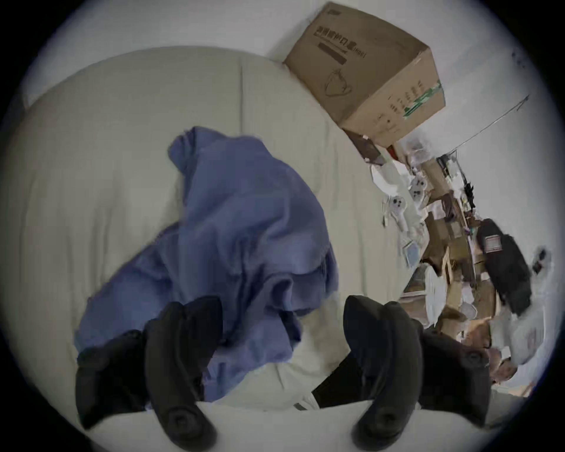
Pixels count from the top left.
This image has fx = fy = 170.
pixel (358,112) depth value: 0.48 m
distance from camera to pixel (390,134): 0.67 m
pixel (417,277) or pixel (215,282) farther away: Pixel (417,277)
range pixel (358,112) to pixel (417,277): 0.88 m
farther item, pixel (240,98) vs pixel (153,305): Pixel (240,98)
